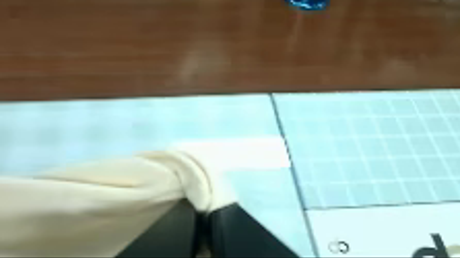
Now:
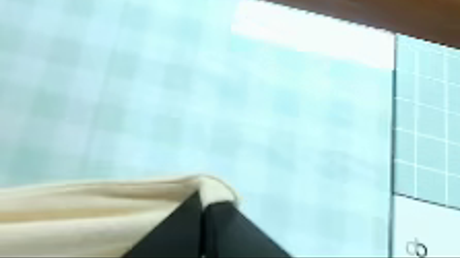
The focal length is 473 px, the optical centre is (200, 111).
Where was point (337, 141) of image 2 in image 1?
[244, 178]
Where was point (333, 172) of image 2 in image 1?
[247, 204]
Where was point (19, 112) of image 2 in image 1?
out of view
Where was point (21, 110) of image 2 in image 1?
out of view
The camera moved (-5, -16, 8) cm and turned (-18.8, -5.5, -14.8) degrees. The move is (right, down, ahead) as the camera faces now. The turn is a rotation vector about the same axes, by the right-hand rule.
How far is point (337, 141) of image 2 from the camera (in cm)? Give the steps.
In image 1: (244, 178)
Lens distortion: small
Corrected for the turn = (244, 178) rotated by (18.8, 5.5, 14.8) degrees = (292, 38)
Parallax in y = 38 - 141 = -103 px
Pixels from centre = 38 - 111 = -73 px
Depth = (focal length × move down - pixels from centre × move ahead) / parallax = (473 × (-16) - (-73) × 8) / (-103) = (-7568 - (-584)) / (-103) = -6984 / (-103) = 67.8 cm
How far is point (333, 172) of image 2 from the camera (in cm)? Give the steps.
In image 1: (247, 204)
Lens distortion: small
Corrected for the turn = (247, 204) rotated by (18.8, 5.5, 14.8) degrees = (287, 64)
Parallax in y = 64 - 172 = -108 px
Pixels from centre = 64 - 111 = -47 px
Depth = (focal length × move down - pixels from centre × move ahead) / parallax = (473 × (-16) - (-47) × 8) / (-108) = (-7568 - (-376)) / (-108) = -7192 / (-108) = 66.6 cm
